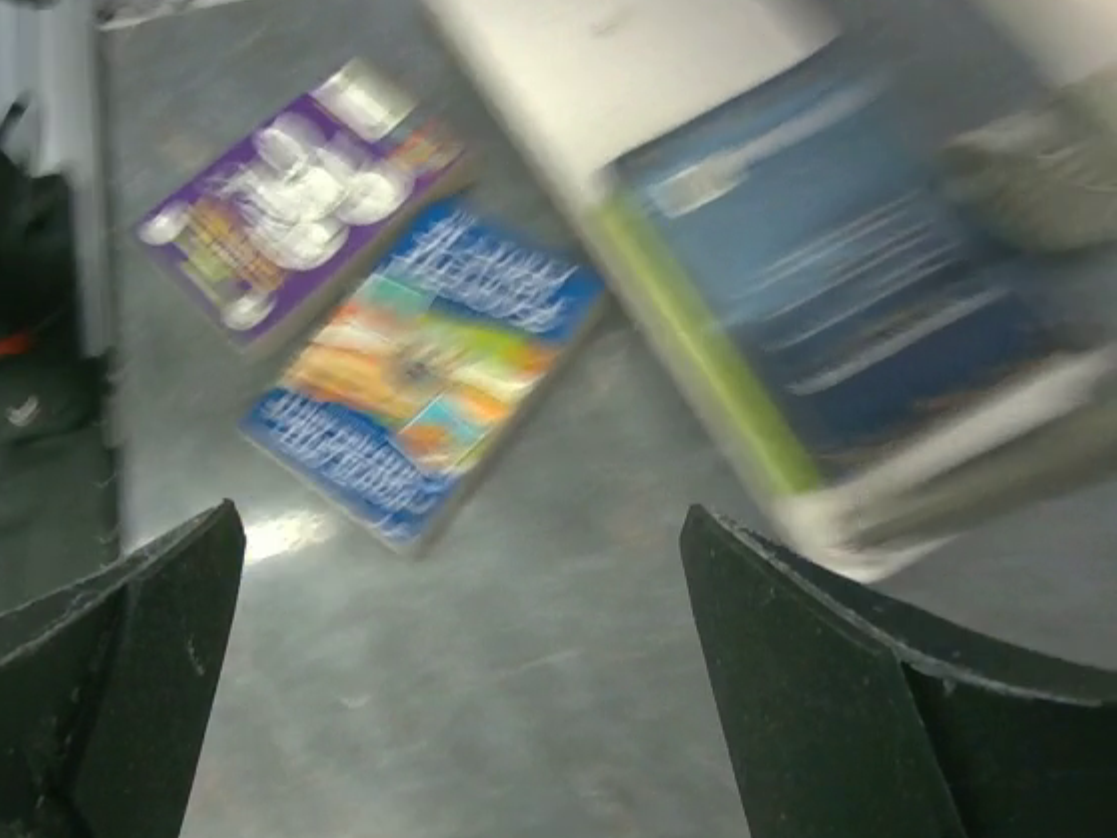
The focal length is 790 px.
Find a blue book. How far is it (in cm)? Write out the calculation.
Location: (865, 303)
Endpoints: (734, 101), (947, 413)
Apparent span = sqrt((947 - 734)^2 + (413 - 101)^2) = 378 px
Actual span: about 20.1 cm
Depth = focal length * actual span / apparent span = 790 * 20.1 / 378 = 42.0 cm
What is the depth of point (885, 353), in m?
0.383
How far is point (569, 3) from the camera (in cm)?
51.9
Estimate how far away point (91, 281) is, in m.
0.531
